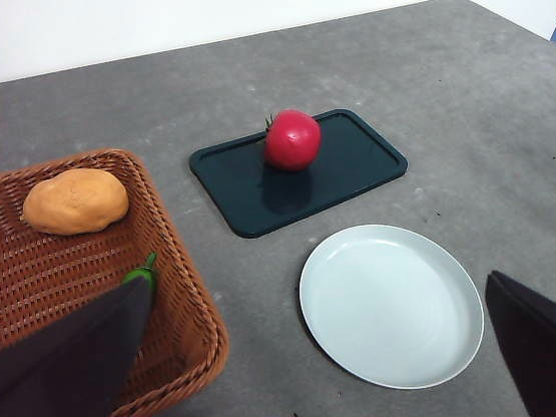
Is the pale grey plate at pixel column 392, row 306 less than 20 inches from where the fingers end? Yes or no?
=> Yes
How far to the left or right of where the gripper is pointing is the wicker basket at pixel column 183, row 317, in inches?
=> Taken left-right from the claw, the wicker basket is located 4.7 inches left.
How much do the fingers need to go left or right to get in line with the orange-yellow round fruit, in inches?
=> The left/right gap between the gripper fingers and the orange-yellow round fruit measures 9.2 inches left.
